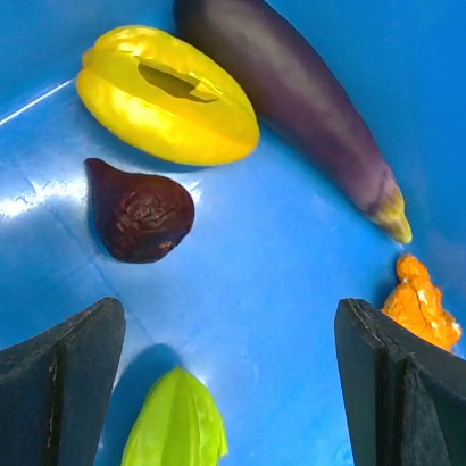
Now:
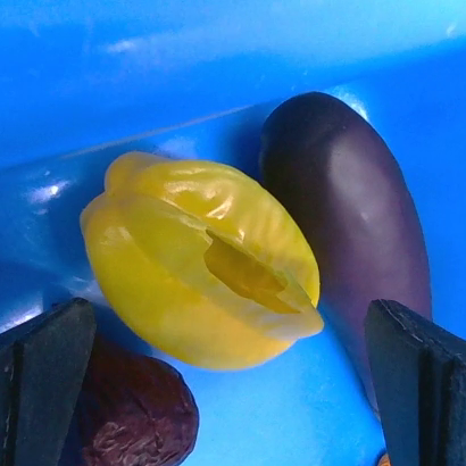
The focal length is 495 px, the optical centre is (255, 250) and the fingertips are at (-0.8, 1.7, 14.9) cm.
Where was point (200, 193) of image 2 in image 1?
[130, 39]
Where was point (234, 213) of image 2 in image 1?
[151, 45]
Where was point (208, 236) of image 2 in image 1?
[136, 58]
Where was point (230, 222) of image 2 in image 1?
[148, 50]
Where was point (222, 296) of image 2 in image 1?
[161, 96]
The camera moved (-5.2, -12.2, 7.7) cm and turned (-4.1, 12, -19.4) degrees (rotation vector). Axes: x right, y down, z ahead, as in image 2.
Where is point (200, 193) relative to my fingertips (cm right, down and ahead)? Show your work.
Match in image 1: (130, 39)
Lens distortion: small
With the camera's turn undone = (130, 39) rotated by (4.1, -12, 19.4) degrees = (102, -71)
Parallax in y = -71 - 193 = -264 px
Pixels from centre = -71 - 250 = -321 px
Depth = (focal length * move down - pixels from centre * move ahead) / parallax = (495 * (-12.2) - (-321) * 7.7) / (-264) = (-6039 - (-2471.7)) / (-264) = -3567.3 / (-264) = 13.5 cm
Right of the camera = (x - centre x) * depth / focal length = (200 - 255) * 13.5 / 495 = -1.5 cm
Down from the camera = (y - centre y) * depth / focal length = (193 - 250) * 13.5 / 495 = -1.6 cm
From the fingertips = (right, down, depth) - fingertips = (-1.5, -1.6, 13.5) - (-0.8, 1.7, 14.9) = (-0.7, -3.3, -1.4) cm
Would the fingertips close on that exact spot? no
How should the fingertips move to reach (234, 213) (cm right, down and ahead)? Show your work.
Match in image 1: (151, 45)
Lens distortion: small
With the camera's turn undone = (151, 45) rotated by (4.1, -12, 19.4) degrees = (122, -54)
Parallax in y = -54 - 213 = -267 px
Pixels from centre = -54 - 250 = -304 px
Depth = (focal length * move down - pixels from centre * move ahead) / parallax = (495 * (-12.2) - (-304) * 7.7) / (-267) = (-6039 - (-2340.8)) / (-267) = -3698.2 / (-267) = 13.9 cm
Right of the camera = (x - centre x) * depth / focal length = (234 - 255) * 13.9 / 495 = -0.6 cm
Down from the camera = (y - centre y) * depth / focal length = (213 - 250) * 13.9 / 495 = -1.0 cm
From the fingertips = (right, down, depth) - fingertips = (-0.6, -1.0, 13.9) - (-0.8, 1.7, 14.9) = (0.2, -2.7, -1.0) cm
Would the fingertips close on that exact spot? no
